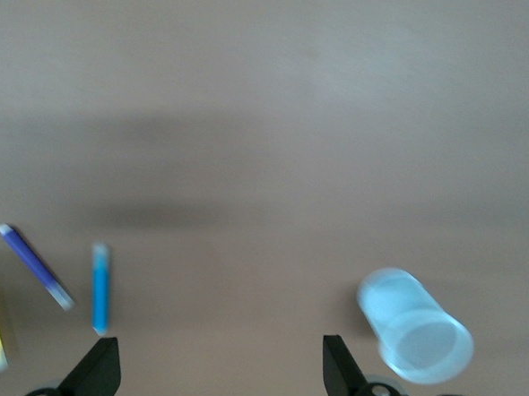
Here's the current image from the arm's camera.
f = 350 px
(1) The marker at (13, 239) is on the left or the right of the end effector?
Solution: left
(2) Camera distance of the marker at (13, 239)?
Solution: 44.6cm
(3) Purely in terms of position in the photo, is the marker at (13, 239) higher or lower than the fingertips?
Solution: higher
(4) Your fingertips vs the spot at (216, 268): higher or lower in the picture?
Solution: lower
